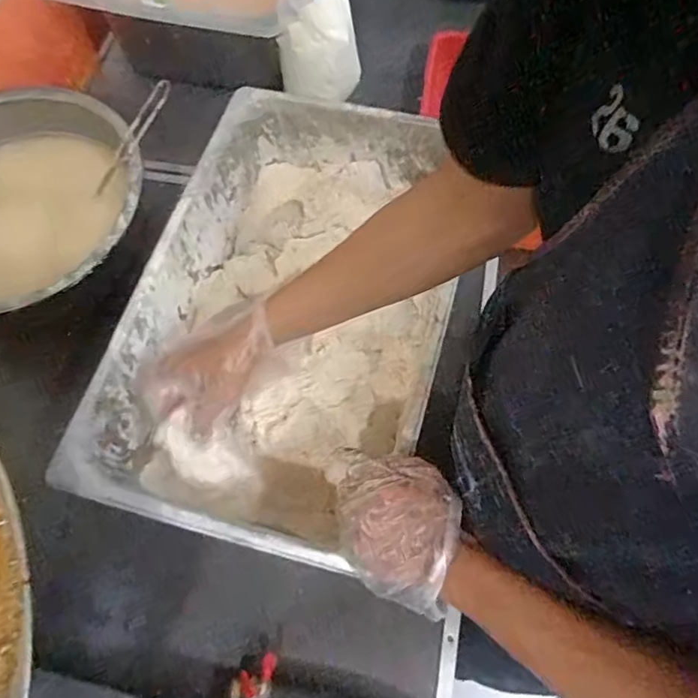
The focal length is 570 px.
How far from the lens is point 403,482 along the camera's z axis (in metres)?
0.46

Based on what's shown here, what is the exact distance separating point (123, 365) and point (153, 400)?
78 mm

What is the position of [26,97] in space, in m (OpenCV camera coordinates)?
(-0.431, -0.336, 0.766)

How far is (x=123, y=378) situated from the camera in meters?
0.59

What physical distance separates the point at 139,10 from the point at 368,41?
1.209ft

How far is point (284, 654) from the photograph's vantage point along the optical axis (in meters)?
0.59

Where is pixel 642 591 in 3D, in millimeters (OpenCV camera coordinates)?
(165, 136, 315)

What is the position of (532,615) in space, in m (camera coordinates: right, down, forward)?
(0.130, 0.189, 0.398)

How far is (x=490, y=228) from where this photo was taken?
17.66 inches

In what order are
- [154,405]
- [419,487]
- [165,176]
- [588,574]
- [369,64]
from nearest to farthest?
[588,574] → [419,487] → [154,405] → [165,176] → [369,64]

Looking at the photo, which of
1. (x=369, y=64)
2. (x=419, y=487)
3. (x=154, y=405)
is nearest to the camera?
(x=419, y=487)

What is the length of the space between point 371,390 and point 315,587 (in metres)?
0.23

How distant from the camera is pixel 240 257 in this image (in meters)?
0.75

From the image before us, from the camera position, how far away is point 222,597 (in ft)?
2.05

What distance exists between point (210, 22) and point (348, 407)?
570 millimetres

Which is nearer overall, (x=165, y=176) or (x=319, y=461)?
(x=319, y=461)

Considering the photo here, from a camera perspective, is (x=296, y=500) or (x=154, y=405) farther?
(x=296, y=500)

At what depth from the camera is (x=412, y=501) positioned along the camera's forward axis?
45.1 cm

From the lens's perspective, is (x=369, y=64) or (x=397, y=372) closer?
(x=397, y=372)

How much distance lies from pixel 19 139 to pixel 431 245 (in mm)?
624

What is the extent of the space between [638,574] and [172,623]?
1.577ft

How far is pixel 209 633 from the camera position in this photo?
0.59 metres

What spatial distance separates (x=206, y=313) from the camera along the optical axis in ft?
2.31
